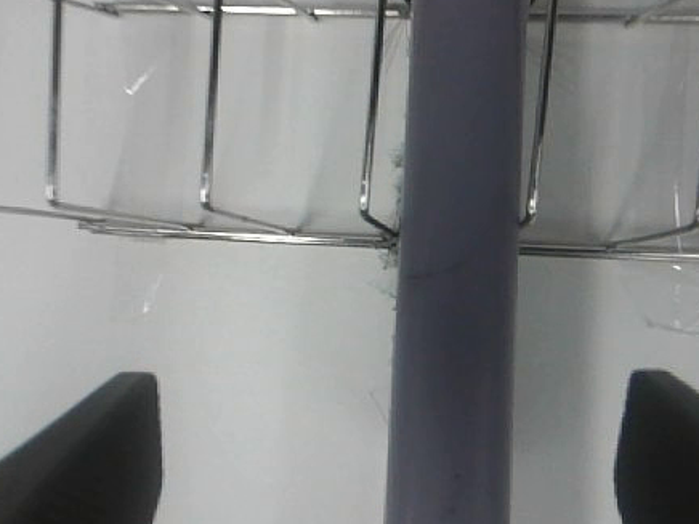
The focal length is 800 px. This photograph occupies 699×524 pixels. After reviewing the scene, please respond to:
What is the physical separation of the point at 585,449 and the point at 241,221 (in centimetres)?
14.8

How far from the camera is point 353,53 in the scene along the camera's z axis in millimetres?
287

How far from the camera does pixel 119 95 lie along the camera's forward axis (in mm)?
299

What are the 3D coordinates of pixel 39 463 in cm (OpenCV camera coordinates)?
(-3.4, 2.2, 9.2)

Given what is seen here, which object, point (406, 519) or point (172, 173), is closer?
point (406, 519)

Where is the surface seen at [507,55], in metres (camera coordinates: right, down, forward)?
(0.038, -0.050, 0.189)

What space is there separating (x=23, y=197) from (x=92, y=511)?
23.4 cm

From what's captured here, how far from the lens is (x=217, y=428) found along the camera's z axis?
0.997ft

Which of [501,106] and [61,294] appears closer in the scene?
[501,106]

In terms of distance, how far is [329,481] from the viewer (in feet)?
0.982

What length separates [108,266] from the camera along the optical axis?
30.5cm

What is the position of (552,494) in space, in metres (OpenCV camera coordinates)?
(0.072, 0.083, 0.288)

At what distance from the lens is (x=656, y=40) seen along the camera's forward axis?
27.1 cm

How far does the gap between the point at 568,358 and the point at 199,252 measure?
139 mm

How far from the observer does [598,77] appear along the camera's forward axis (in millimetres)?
275

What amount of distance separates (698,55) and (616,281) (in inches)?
3.27

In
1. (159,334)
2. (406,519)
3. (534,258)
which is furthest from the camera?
(159,334)

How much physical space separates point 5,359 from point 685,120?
0.862 feet

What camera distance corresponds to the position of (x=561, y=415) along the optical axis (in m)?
0.286

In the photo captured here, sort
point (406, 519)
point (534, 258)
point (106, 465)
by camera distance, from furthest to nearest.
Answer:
point (534, 258)
point (406, 519)
point (106, 465)

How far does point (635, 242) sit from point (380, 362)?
100mm

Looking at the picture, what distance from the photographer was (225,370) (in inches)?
11.88

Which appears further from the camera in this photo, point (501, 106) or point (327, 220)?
point (327, 220)
